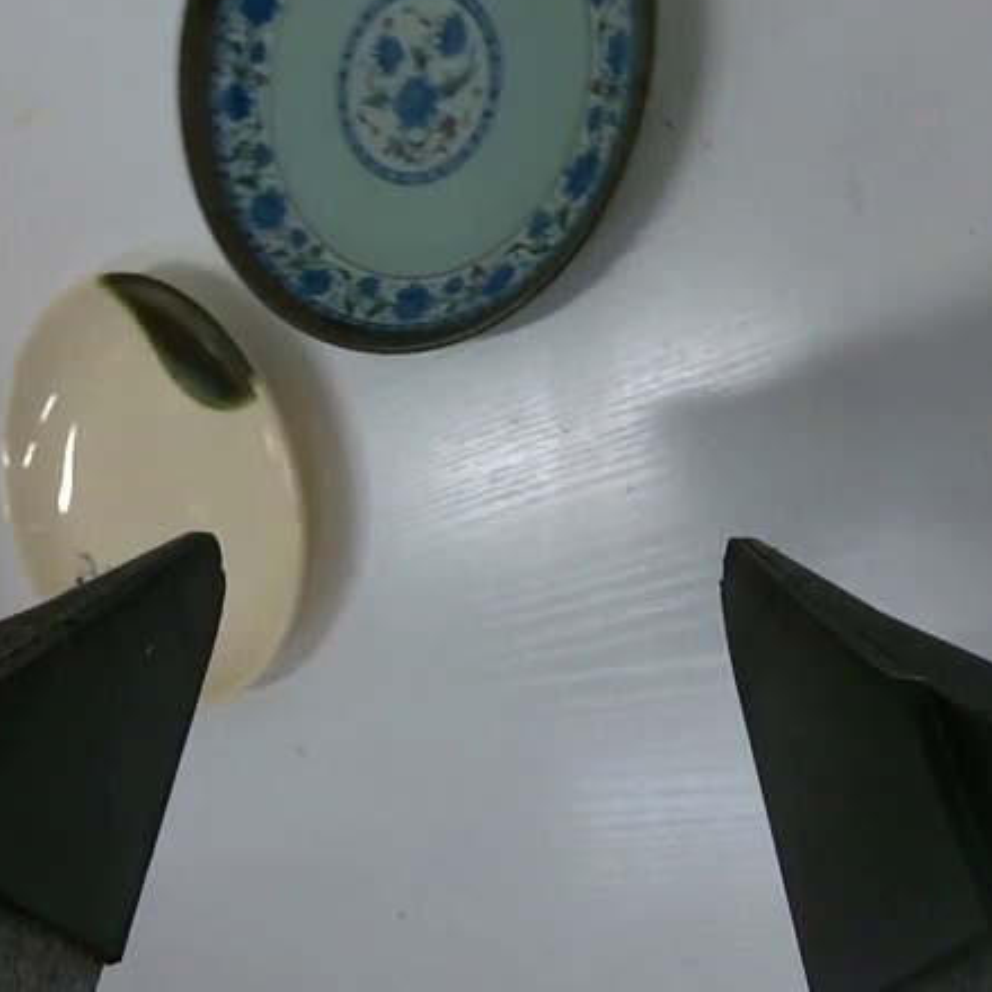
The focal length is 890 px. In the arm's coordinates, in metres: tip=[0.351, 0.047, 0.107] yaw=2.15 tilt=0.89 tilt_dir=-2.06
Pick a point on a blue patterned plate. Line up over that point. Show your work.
Blue patterned plate: at (415, 84)
Spot straight below the gripper: (662, 484)
Error right in the picture: about -0.071 m
Error up in the picture: about 0.106 m
Picture right, in the arm's axes = (cos(yaw), sin(yaw)) = (cos(2.15), sin(2.15)) = (-0.547, 0.837)
Picture up, in the arm's axes = (-sin(yaw), cos(yaw)) = (-0.837, -0.547)
Move = error right * picture right + error up * picture up = -0.071 * (-0.547, 0.837) + 0.106 * (-0.837, -0.547) = (-0.050, -0.117) m
New position = tip + move = (0.351, 0.047) + (-0.050, -0.117) = (0.301, -0.070) m
Length of the move = sqrt((-0.050)^2 + (-0.117)^2) = 0.127 m
Lined up already (within 0.02 m)? 0.127 >= 0.02, so no
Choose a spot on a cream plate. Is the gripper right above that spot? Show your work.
Cream plate: at (145, 427)
Spot straight below the gripper: (662, 484)
Error right in the picture: about -0.190 m
Error up in the picture: about 0.005 m
Picture right, in the arm's axes = (cos(yaw), sin(yaw)) = (cos(2.15), sin(2.15)) = (-0.547, 0.837)
Picture up, in the arm's axes = (-sin(yaw), cos(yaw)) = (-0.837, -0.547)
Move = error right * picture right + error up * picture up = -0.190 * (-0.547, 0.837) + 0.005 * (-0.837, -0.547) = (0.100, -0.162) m
New position = tip + move = (0.351, 0.047) + (0.100, -0.162) = (0.451, -0.115) m
Length of the move = sqrt(0.100^2 + (-0.162)^2) = 0.190 m
Lined up (within 0.02 m)? 0.190 >= 0.02, so no
